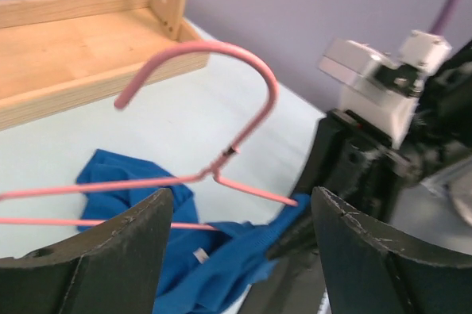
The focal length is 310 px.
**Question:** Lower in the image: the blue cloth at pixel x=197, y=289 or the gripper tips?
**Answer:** the blue cloth at pixel x=197, y=289

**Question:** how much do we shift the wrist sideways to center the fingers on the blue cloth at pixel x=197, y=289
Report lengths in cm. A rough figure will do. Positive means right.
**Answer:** -4

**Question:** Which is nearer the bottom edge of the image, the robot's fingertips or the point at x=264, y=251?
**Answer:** the point at x=264, y=251

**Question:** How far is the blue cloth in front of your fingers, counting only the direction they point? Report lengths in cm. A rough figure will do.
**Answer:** 1

